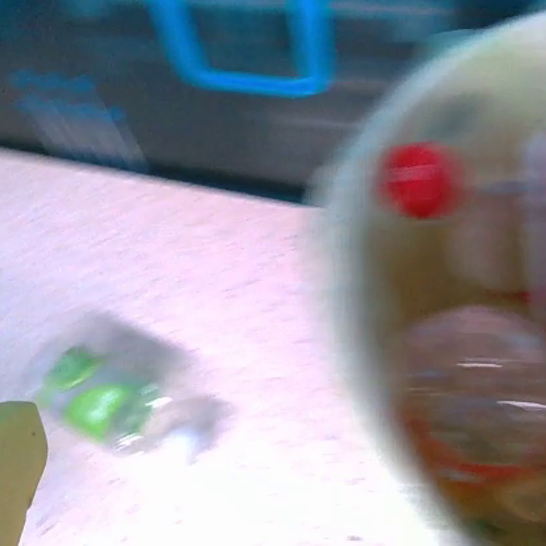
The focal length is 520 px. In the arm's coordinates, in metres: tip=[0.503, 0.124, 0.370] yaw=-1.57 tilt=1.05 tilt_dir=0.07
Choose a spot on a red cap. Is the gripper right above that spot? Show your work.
Red cap: at (418, 183)
Spot straight below the gripper: (353, 542)
Gap right in the image ≈ 0.040 m
Gap up in the image ≈ 0.105 m
Image right, in the arm's axes = (cos(yaw), sin(yaw)) = (cos(-1.57), sin(-1.57)) = (0.001, -1.000)
Image up, in the arm's axes = (-sin(yaw), cos(yaw)) = (1.000, 0.001)
Move = gap right × image right + gap up × image up = 0.040 × (0.001, -1.000) + 0.105 × (1.000, 0.001) = (0.105, -0.040) m
New position = tip + move = (0.503, 0.124) + (0.105, -0.040) = (0.608, 0.084) m
Length of the move = √(0.105² + (-0.040)²) = 0.112 m
Lined up (within 0.02 m)? 0.112 ≥ 0.02, so no
